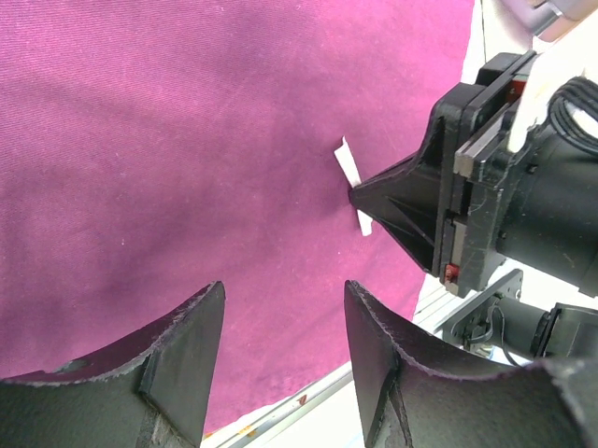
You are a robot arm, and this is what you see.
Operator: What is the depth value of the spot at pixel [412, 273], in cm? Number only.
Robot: 32.6
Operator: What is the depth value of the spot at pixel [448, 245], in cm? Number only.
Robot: 17.0
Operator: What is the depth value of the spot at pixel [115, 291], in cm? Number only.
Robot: 16.2
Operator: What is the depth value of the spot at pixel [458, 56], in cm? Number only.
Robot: 30.3
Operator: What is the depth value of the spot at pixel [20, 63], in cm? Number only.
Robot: 12.5
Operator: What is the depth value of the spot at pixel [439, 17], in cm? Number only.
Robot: 27.6
